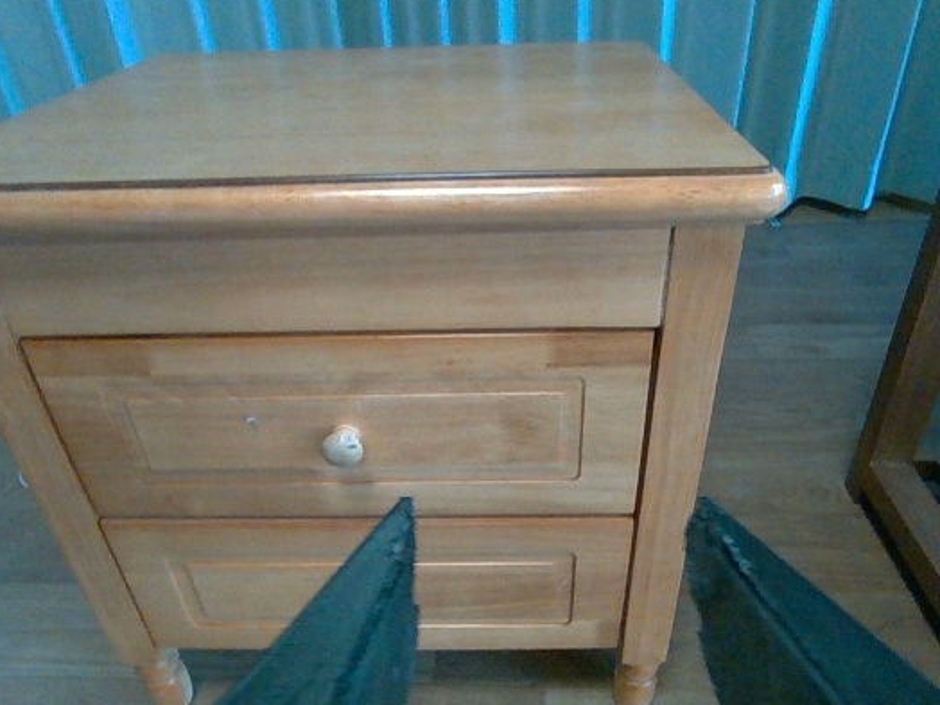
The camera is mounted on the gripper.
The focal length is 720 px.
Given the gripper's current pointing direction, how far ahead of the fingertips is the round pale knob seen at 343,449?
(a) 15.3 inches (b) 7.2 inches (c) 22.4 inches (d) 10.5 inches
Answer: (d) 10.5 inches
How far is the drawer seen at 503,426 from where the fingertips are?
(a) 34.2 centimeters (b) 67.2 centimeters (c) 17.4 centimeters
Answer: (a) 34.2 centimeters
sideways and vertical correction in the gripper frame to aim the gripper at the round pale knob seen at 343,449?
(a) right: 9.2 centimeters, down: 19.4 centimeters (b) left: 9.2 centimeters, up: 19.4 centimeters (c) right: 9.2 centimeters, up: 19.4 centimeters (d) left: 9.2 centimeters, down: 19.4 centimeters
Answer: (d) left: 9.2 centimeters, down: 19.4 centimeters
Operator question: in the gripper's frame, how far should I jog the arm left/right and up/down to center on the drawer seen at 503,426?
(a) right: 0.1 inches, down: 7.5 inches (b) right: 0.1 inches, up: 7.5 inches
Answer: (a) right: 0.1 inches, down: 7.5 inches
